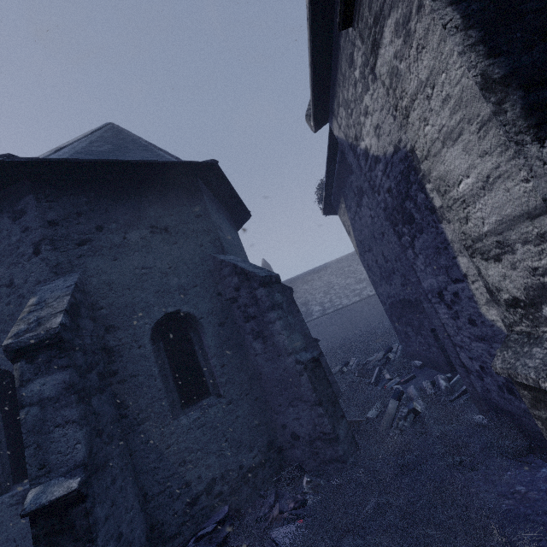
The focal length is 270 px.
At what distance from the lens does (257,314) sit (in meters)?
5.71

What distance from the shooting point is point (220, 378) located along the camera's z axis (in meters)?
5.49

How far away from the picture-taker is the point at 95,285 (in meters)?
5.07

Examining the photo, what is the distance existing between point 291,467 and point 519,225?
19.3 feet

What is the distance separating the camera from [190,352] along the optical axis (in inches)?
217

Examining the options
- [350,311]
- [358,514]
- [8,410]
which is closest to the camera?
[358,514]

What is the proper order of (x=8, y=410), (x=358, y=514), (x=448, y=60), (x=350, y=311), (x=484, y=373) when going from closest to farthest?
1. (x=448, y=60)
2. (x=358, y=514)
3. (x=484, y=373)
4. (x=8, y=410)
5. (x=350, y=311)

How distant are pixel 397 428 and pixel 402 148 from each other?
15.3ft

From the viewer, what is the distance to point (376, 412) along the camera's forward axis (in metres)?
6.22

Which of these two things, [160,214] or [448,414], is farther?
[160,214]

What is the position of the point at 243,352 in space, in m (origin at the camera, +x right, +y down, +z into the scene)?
(-0.65, 1.70, 5.89)

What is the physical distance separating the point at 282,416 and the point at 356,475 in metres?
1.60

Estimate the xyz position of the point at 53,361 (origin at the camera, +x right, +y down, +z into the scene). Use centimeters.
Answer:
(-289, 116, 359)

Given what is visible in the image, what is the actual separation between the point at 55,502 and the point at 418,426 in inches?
227

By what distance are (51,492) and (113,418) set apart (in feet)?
3.98

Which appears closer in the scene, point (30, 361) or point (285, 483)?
point (30, 361)

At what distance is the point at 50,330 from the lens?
362cm

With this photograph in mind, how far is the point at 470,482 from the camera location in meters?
3.66

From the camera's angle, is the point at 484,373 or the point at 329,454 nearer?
the point at 484,373

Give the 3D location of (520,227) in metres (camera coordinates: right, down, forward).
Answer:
(1.10, -0.20, 1.22)

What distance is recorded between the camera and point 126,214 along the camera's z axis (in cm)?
584

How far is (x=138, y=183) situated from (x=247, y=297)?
3.63 m

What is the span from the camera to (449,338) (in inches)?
192
